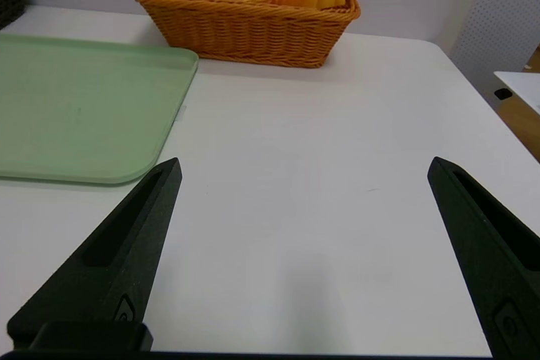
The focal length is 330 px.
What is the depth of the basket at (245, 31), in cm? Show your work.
Physical size ≈ 23.8 cm
Opposite edges: (162, 34), (341, 34)
Size in pixels = 341 - 162 = 179 px
Distance from the camera = focal length × physical size / size in pixels = 330 × 23.8 / 179 = 43.9 cm
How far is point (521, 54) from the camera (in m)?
1.301
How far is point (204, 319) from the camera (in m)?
0.203
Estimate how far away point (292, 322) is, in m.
0.206
